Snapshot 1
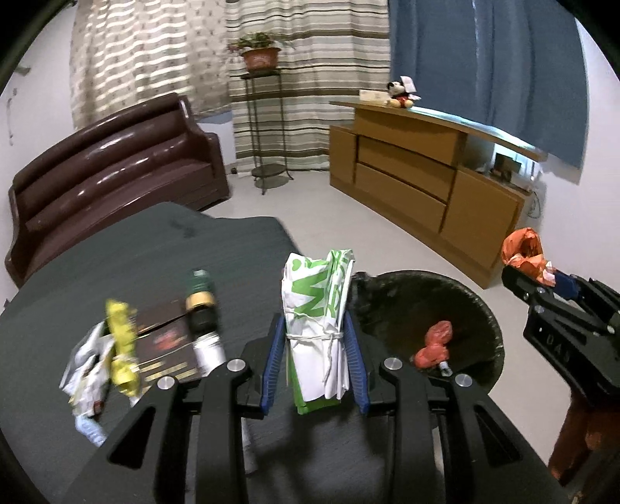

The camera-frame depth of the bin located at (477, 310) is 30 cm.
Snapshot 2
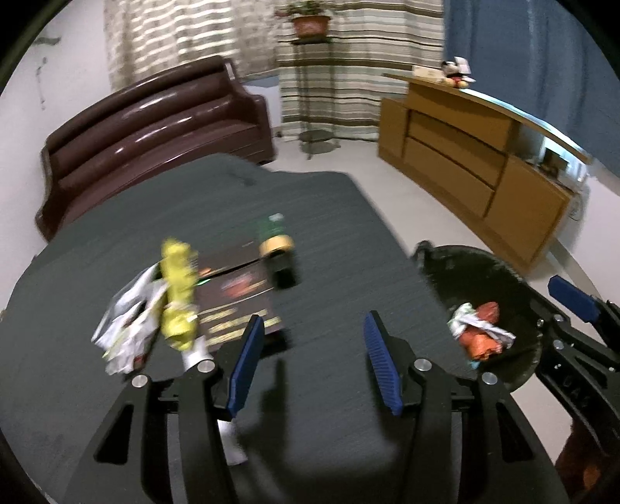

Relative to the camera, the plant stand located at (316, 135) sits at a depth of 165 cm.
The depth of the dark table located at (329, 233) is 22 cm.
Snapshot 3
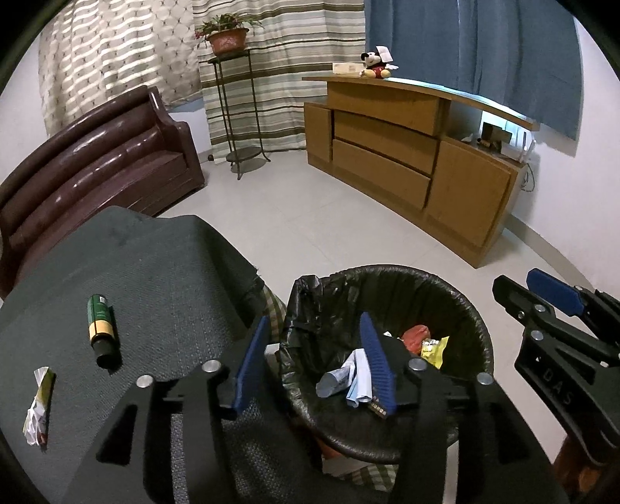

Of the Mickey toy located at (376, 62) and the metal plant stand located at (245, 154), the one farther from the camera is the metal plant stand.
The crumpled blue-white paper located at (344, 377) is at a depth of 26 cm.
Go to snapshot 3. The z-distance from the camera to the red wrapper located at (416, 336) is 30 cm.
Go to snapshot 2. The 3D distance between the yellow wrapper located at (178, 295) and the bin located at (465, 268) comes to 39 cm.
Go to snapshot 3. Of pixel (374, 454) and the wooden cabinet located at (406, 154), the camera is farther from the wooden cabinet located at (406, 154).
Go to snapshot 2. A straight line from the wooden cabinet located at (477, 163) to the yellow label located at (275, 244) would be 110 cm long.
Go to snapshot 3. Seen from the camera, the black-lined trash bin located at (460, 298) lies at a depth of 26 cm.
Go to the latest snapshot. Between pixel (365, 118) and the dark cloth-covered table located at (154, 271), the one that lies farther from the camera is pixel (365, 118).
